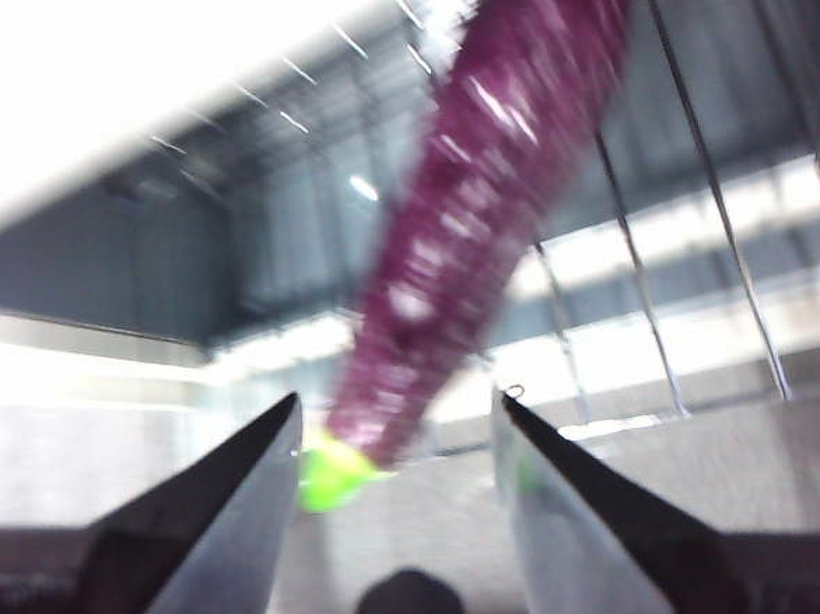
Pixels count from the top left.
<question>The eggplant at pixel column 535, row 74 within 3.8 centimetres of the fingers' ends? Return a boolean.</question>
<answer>false</answer>
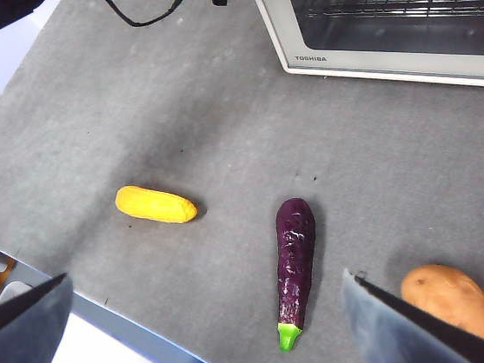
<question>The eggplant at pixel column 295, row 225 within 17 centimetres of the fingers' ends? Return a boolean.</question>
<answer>false</answer>
